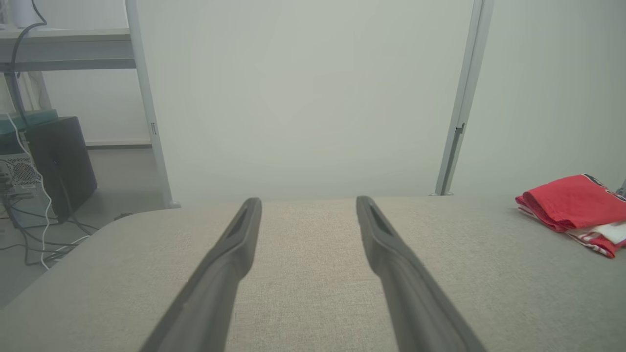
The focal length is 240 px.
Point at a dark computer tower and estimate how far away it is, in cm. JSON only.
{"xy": [55, 138], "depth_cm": 113.0}
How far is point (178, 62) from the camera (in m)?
0.659
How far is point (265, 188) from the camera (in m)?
0.839
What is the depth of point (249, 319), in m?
0.252
